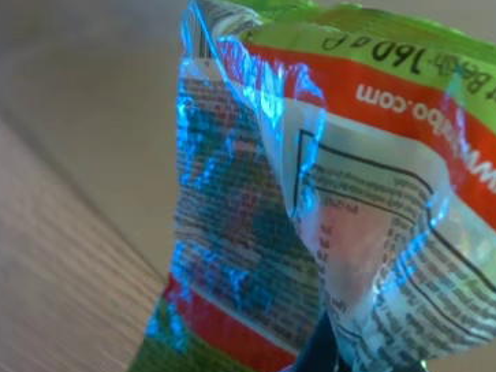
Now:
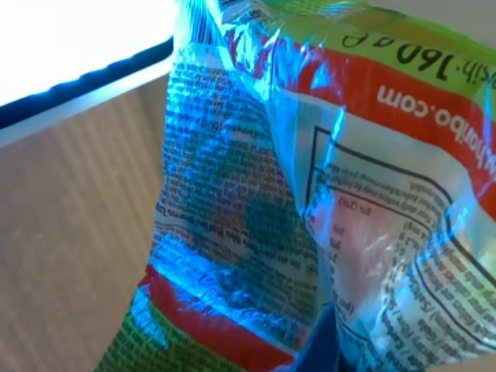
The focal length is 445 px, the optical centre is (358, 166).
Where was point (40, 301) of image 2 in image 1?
[3, 326]
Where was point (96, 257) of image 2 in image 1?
[47, 281]
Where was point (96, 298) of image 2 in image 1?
[63, 314]
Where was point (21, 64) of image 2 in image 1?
out of view
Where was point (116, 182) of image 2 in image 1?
[40, 216]
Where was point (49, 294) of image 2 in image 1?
[10, 319]
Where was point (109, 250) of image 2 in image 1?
[59, 273]
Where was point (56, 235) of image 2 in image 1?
out of view
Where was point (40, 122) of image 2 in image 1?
out of view
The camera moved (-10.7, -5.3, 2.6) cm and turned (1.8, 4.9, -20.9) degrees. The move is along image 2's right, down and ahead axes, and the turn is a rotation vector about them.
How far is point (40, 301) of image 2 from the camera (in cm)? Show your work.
Match in image 1: (3, 326)
Lens distortion: small
Without the rotation = (3, 326) rotated by (-1.8, -4.9, 20.9) degrees = (-107, 198)
Disparity in x = -107 − 40 = -147 px
Pixels from centre = -107 − 358 = -465 px
Depth = (focal length × move right − pixels from centre × move ahead) ÷ disparity = (445 × (-10.7) − (-465) × 2.6) ÷ (-147) = (-4761.5 − (-1209)) ÷ (-147) = -3552.5 ÷ (-147) = 24.2 cm
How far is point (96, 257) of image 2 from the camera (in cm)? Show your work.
Match in image 1: (47, 281)
Lens distortion: small
Without the rotation = (47, 281) rotated by (-1.8, -4.9, 20.9) degrees = (-40, 169)
Disparity in x = -40 − 96 = -136 px
Pixels from centre = -40 − 358 = -398 px
Depth = (focal length × move right − pixels from centre × move ahead) ÷ disparity = (445 × (-10.7) − (-398) × 2.6) ÷ (-136) = (-4761.5 − (-1034.8)) ÷ (-136) = -3726.7 ÷ (-136) = 27.4 cm
